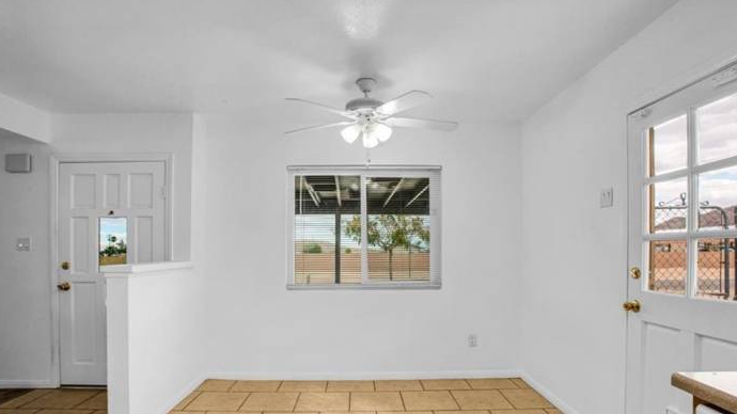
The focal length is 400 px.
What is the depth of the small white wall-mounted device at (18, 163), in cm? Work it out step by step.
Endpoints: (4, 163), (32, 163)
Real size ≈ 24.8 cm
Size in pixels = 32 - 4 = 28 px
Depth = focal length * real size / size in pixels = 400 * 24.8 / 28 = 354.3 cm
